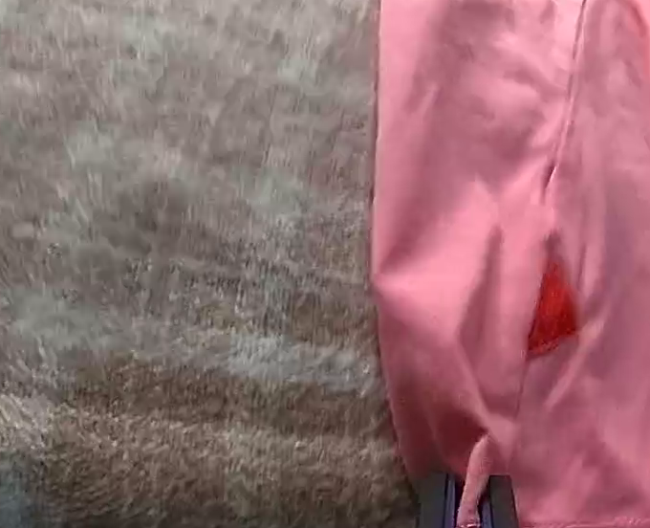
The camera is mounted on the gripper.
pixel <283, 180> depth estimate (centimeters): 14.8
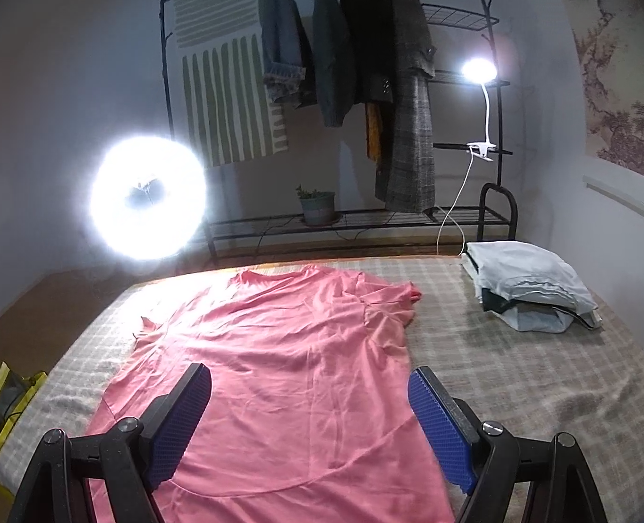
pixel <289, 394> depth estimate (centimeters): 32.2
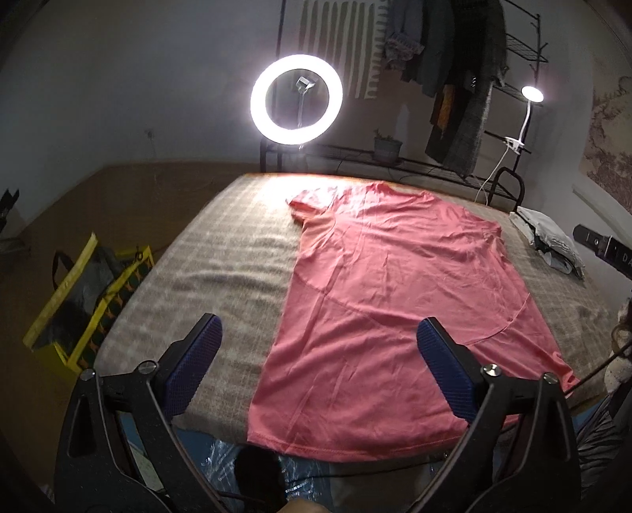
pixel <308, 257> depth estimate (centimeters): 39.2
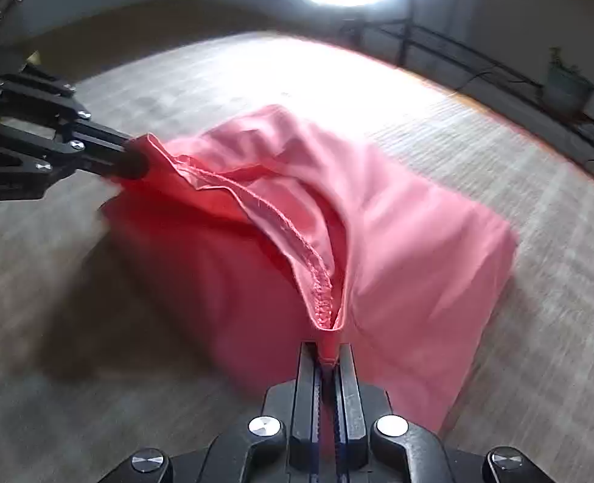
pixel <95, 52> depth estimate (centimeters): 134.8
